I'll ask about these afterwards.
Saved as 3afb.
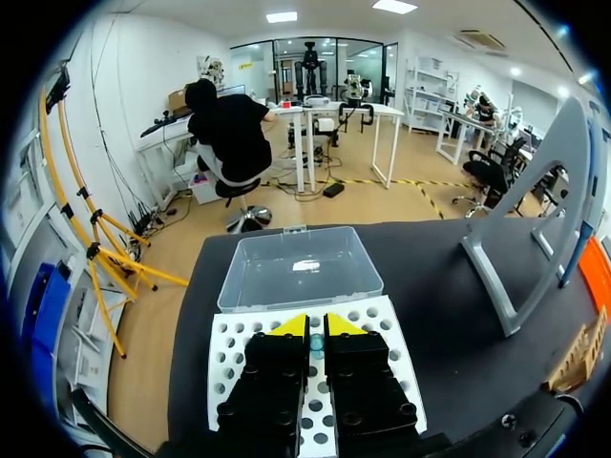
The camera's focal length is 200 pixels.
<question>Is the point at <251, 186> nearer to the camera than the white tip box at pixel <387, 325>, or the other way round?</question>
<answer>the white tip box at pixel <387, 325></answer>
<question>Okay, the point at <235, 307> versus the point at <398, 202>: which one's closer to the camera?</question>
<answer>the point at <235, 307></answer>
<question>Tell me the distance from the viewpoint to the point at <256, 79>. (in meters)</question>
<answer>about 3.87 meters</answer>
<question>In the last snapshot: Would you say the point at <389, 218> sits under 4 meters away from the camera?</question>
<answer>yes</answer>
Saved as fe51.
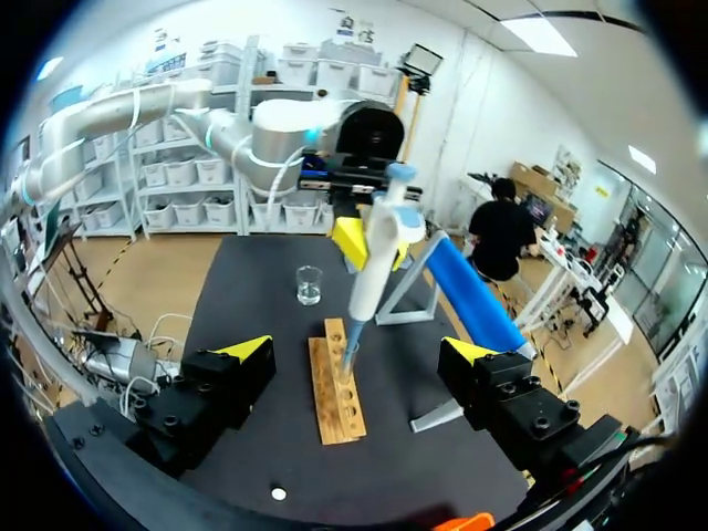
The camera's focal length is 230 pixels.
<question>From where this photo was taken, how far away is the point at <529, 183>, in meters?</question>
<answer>about 2.43 meters</answer>
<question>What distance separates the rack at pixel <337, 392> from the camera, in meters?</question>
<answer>about 0.34 meters</answer>
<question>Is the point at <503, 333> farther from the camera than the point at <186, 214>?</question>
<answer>no</answer>
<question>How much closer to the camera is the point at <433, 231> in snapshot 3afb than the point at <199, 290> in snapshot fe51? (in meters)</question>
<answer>1.14 meters</answer>
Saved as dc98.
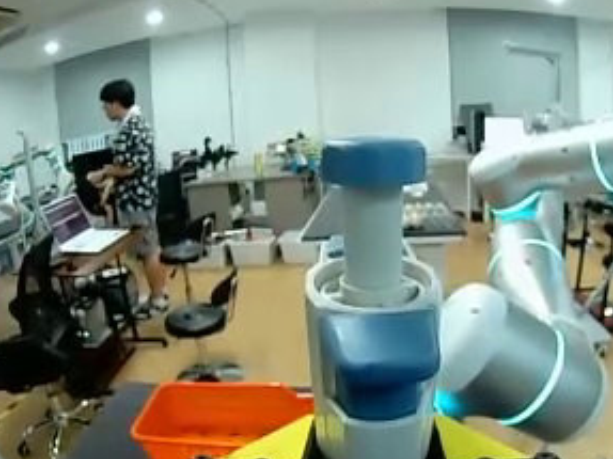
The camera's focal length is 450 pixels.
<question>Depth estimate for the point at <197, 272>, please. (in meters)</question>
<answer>about 3.93 meters</answer>
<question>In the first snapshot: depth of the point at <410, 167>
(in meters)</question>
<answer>about 2.17 meters</answer>
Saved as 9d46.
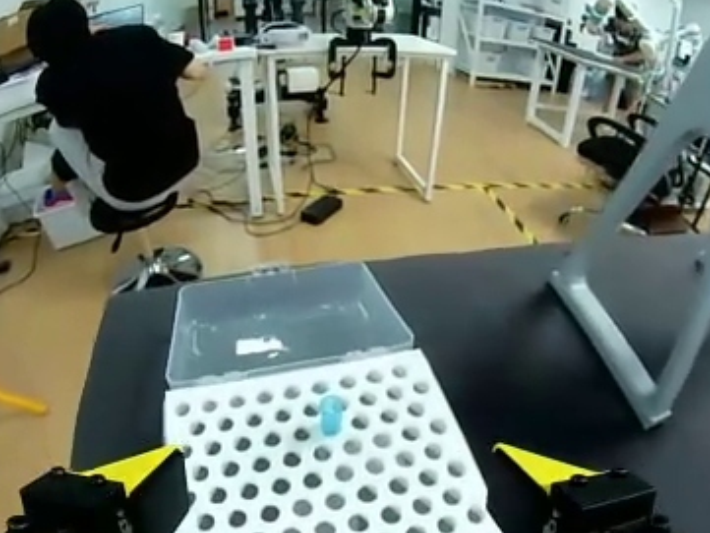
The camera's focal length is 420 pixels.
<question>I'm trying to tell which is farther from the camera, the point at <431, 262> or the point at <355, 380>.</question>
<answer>the point at <431, 262></answer>
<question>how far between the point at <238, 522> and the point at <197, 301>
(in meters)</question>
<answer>about 0.17 meters</answer>
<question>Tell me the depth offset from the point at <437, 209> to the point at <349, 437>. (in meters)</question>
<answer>about -1.77 meters</answer>
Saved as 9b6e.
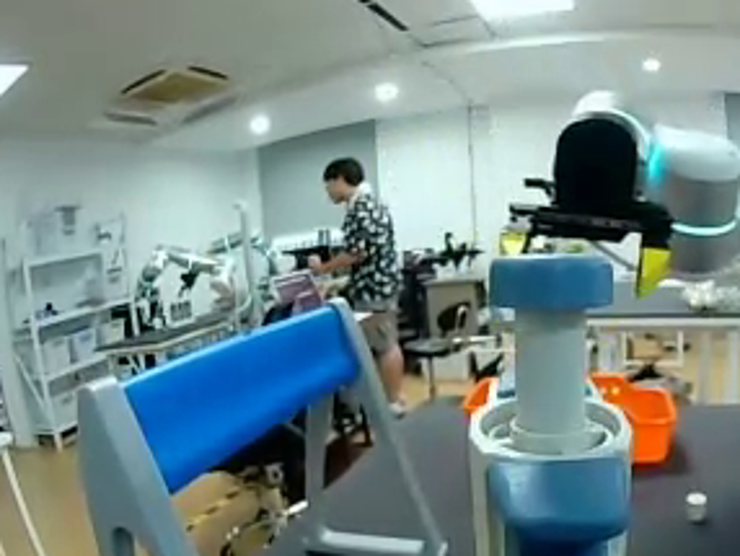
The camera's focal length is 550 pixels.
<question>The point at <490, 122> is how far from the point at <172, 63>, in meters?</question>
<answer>about 3.22 meters</answer>
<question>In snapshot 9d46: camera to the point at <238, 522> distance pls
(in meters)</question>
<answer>about 0.14 meters</answer>
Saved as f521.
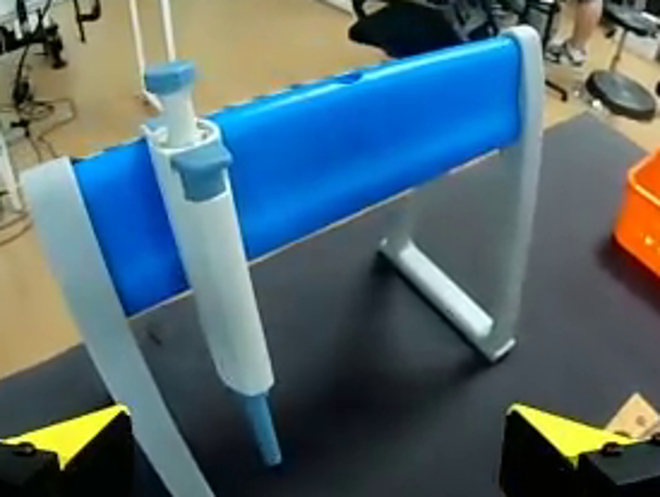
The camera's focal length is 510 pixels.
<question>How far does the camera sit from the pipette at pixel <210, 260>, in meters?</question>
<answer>about 0.18 meters</answer>
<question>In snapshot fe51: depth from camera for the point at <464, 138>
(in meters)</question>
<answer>about 2.31 meters</answer>
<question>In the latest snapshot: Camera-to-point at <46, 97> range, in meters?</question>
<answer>about 2.21 meters</answer>
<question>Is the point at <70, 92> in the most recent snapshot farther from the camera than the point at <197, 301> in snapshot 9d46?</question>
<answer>yes</answer>
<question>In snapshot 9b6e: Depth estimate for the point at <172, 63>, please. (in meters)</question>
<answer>about 3.66 meters</answer>
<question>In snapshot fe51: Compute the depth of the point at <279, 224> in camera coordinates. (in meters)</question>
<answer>about 2.06 meters</answer>
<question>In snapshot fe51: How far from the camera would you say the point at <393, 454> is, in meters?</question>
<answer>about 0.31 meters</answer>
